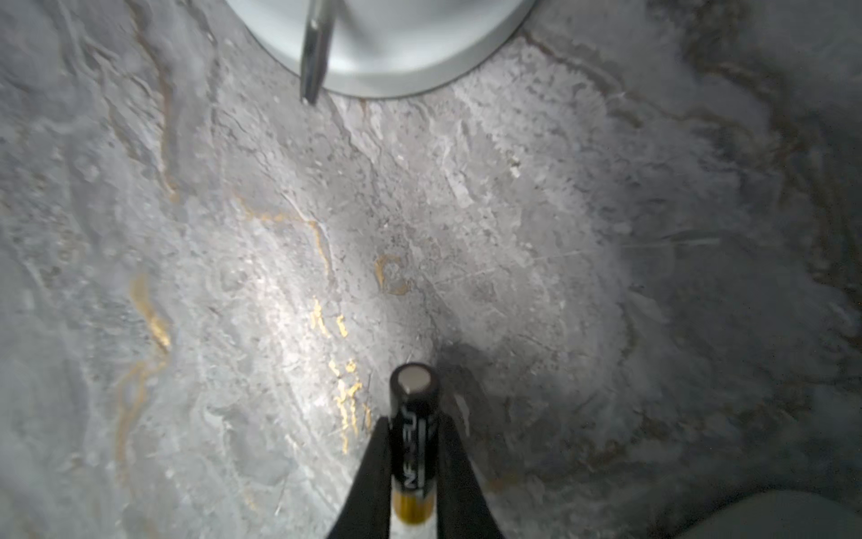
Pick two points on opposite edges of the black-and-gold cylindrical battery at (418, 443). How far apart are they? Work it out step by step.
Actual size ≈ 1.2 cm
Endpoints: (391, 443), (437, 443)
Size in the image = 437 - 391 = 46 px
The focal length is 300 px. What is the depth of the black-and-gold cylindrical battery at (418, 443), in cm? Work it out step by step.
Depth = focal length × actual size / size in the image = 300 × 1.2 / 46 = 7.8 cm
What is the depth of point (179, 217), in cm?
10.8
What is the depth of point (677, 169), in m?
0.098
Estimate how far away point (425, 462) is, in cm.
7.9
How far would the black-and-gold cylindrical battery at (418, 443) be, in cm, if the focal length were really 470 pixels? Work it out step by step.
Depth = focal length × actual size / size in the image = 470 × 1.2 / 46 = 12.3 cm
